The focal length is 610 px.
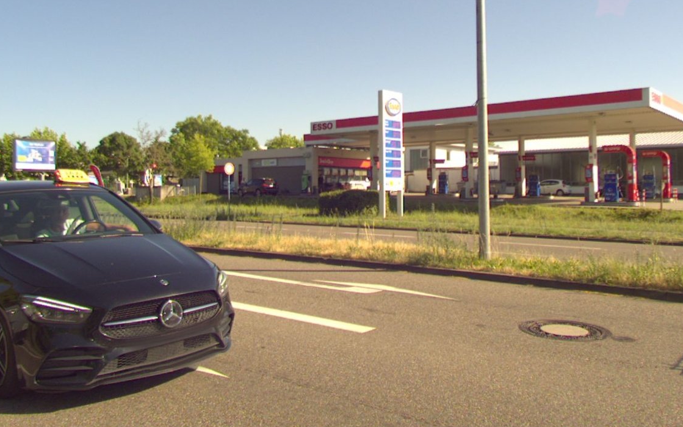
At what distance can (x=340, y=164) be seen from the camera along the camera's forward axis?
5786cm

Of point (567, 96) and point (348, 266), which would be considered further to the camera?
point (567, 96)

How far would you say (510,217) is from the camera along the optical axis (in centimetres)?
2895

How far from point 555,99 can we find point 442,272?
2740 centimetres

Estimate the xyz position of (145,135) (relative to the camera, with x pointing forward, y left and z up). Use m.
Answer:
(45.68, 14.98, 5.74)

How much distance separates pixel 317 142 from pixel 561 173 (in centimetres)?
2295

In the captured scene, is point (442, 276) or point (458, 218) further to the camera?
point (458, 218)

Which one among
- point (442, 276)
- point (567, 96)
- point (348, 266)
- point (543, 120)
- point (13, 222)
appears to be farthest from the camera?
point (543, 120)

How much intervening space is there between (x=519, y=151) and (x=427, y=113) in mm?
24429

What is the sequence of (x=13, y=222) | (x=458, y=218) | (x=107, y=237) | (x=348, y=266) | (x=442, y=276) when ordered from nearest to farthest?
1. (x=107, y=237)
2. (x=13, y=222)
3. (x=442, y=276)
4. (x=348, y=266)
5. (x=458, y=218)

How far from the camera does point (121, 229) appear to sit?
6027mm

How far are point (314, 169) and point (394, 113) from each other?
23545mm

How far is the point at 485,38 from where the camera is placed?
9.74 m

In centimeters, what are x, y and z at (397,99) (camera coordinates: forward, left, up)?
(3204, -295, 584)

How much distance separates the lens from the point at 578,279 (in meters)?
8.60

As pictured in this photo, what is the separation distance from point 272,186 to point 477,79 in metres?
42.5

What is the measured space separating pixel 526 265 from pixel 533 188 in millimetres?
40028

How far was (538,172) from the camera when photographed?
4722 centimetres

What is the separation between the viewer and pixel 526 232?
22224 millimetres

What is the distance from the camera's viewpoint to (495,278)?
9.13 meters

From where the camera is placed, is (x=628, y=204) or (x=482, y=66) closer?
(x=482, y=66)

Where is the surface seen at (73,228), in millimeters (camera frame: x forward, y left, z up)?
(6141, 2738, -146)

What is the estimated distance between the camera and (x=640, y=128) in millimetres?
42467
